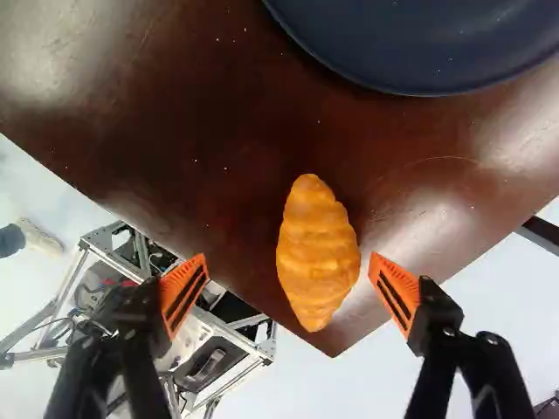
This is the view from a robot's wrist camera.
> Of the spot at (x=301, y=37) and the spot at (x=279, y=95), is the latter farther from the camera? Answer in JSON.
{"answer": true}
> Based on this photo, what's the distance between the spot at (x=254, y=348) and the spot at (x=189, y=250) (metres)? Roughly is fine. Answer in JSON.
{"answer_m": 0.48}
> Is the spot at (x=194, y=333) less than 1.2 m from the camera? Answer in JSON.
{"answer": true}
